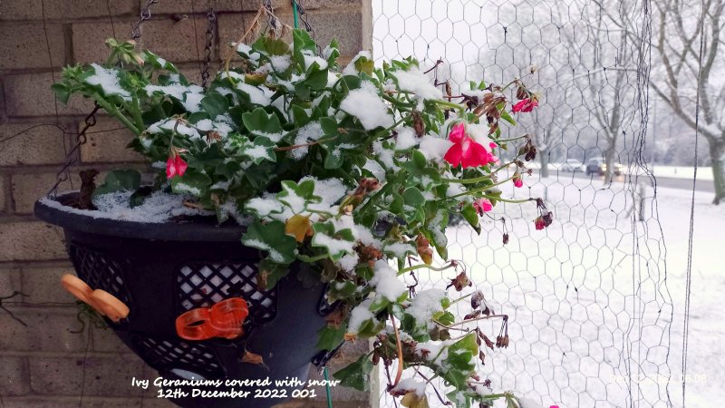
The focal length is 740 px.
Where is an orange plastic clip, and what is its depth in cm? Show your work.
Position in the image: (214, 320)
Endpoints: (176, 330), (248, 312)
Size in the image = sqrt((248 - 176)^2 + (330 - 312)^2) = 74 px
True size ≈ 8.5 cm
Distance from the camera = focal length * true size / size in the image = 740 * 8.5 / 74 = 85.0 cm
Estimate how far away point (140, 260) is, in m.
0.854
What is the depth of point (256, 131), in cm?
85.1
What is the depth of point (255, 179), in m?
0.851
